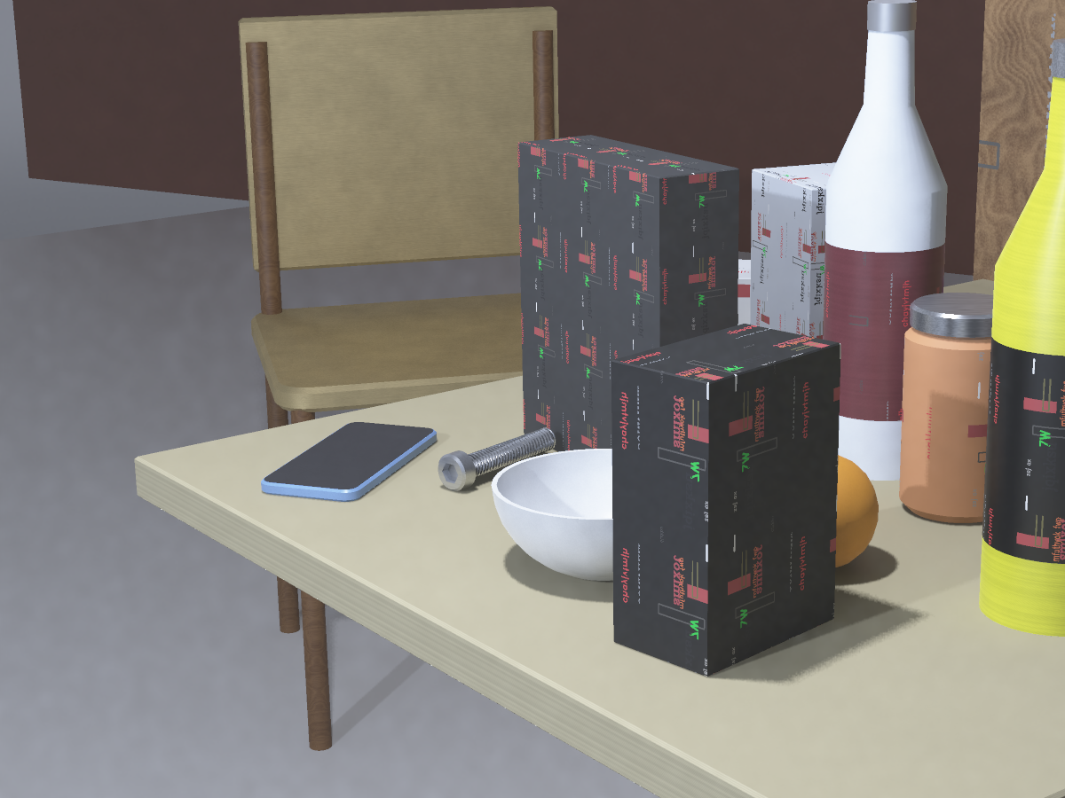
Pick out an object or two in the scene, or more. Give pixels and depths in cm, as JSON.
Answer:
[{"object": "jar", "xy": [946, 406], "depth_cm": 115.4}, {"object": "phone", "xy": [349, 462], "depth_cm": 129.0}]

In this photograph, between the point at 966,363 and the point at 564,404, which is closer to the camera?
the point at 966,363

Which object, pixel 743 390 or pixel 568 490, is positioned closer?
pixel 743 390

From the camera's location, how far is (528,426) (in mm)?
1362

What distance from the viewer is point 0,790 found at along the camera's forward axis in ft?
7.53

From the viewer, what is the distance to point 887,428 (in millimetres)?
1248

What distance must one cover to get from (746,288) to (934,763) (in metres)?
0.70

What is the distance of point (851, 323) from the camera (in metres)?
1.24

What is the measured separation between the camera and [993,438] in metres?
1.01

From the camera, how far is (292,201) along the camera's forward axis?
259.0 centimetres

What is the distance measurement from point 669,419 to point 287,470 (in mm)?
399

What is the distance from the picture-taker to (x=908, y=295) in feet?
4.02

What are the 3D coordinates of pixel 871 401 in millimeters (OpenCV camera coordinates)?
(216, 1, 1245)

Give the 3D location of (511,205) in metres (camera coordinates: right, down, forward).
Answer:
(-0.028, -0.264, 2.656)

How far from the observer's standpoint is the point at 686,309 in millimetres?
1197

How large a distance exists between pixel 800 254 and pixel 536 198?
0.19 m

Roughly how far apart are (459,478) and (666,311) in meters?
0.17

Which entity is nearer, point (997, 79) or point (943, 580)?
point (943, 580)
